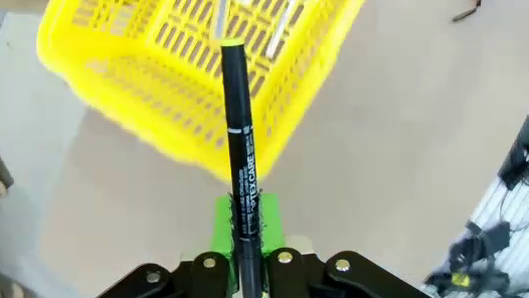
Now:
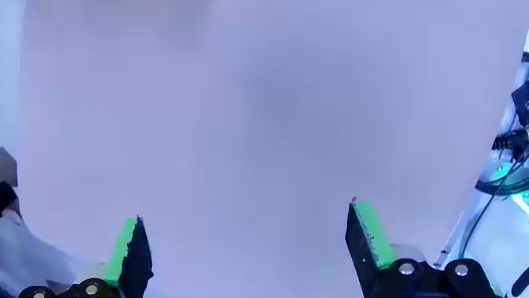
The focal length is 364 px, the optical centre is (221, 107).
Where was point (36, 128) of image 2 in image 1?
[76, 187]
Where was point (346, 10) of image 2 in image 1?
[343, 183]
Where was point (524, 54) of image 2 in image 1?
[468, 223]
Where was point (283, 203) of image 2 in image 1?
hidden
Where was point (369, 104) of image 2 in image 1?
[337, 247]
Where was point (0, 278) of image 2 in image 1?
out of view
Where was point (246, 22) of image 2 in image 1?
[271, 172]
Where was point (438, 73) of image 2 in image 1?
[392, 238]
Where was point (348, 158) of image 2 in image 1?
hidden
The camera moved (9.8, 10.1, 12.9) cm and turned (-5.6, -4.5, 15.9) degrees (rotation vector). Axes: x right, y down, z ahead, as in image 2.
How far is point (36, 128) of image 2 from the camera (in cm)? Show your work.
Same point in image 1: (76, 187)
Lens distortion: too large to triangulate
Estimated depth ≈ 45.4 cm
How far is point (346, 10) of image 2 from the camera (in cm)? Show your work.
Same point in image 1: (343, 183)
Lens distortion: too large to triangulate
Estimated depth ≈ 34.1 cm
